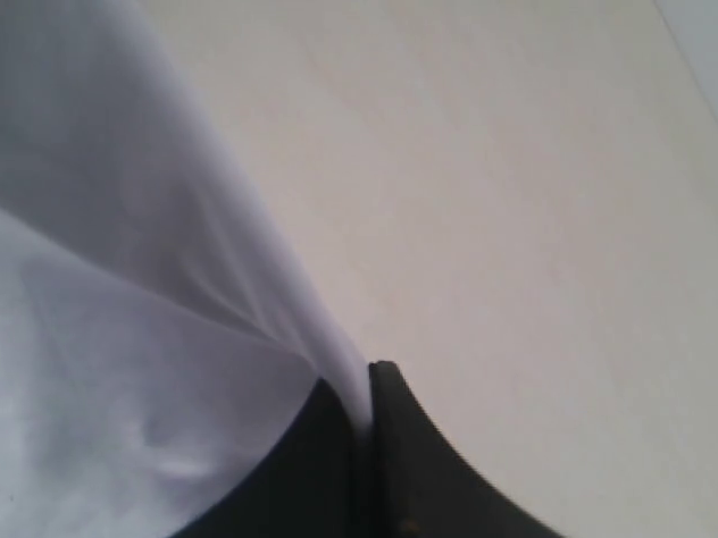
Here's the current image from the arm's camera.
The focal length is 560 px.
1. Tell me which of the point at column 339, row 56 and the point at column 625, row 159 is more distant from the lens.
the point at column 625, row 159
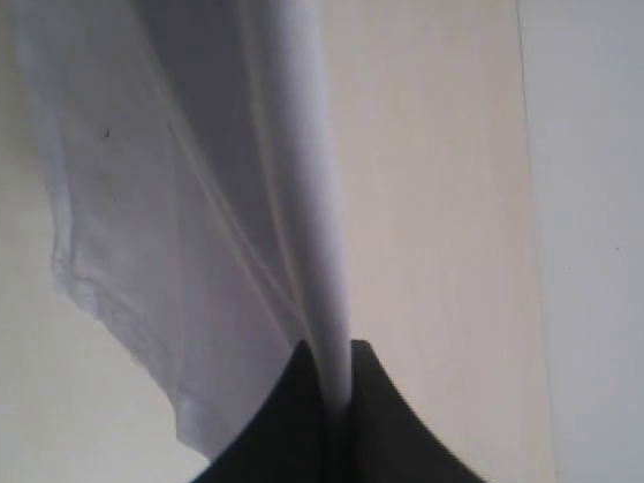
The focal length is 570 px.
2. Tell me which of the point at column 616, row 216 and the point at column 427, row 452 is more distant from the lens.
the point at column 616, row 216
